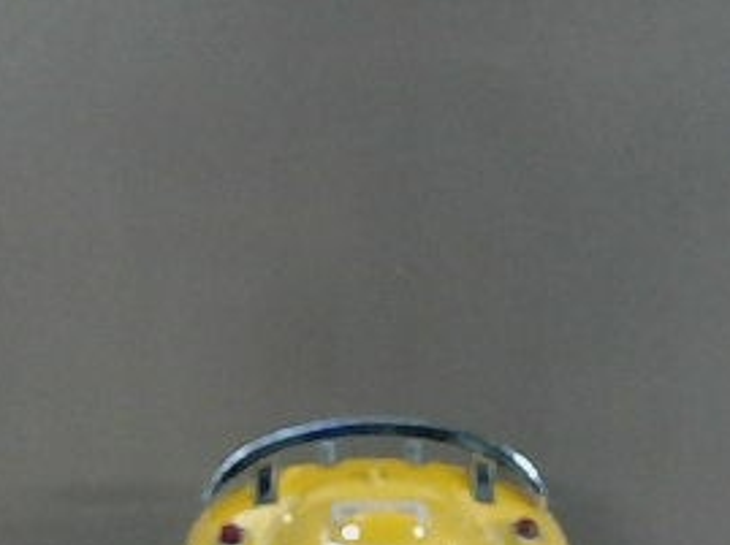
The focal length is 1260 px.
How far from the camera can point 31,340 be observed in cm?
18.6

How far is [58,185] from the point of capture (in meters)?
0.185

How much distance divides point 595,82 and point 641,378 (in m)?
0.045

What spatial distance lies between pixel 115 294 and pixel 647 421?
83 mm

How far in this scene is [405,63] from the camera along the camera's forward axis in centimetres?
19.0

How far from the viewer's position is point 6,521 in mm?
186

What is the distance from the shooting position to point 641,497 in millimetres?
196

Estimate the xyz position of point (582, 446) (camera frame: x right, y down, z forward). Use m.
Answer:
(0.033, 0.027, 0.195)

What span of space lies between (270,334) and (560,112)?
5.4cm

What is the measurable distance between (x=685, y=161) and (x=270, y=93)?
0.207 feet

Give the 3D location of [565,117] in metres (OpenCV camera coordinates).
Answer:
(0.030, -0.023, 0.193)

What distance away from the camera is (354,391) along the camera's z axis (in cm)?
19.1

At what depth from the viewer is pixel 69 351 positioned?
0.186 metres

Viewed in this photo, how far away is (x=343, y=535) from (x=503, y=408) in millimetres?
54

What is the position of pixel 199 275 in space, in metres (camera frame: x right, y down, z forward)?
(-0.025, 0.000, 0.188)

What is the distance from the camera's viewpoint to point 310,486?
6.19 inches

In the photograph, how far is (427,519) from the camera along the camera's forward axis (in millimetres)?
149

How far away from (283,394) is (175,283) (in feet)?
0.076
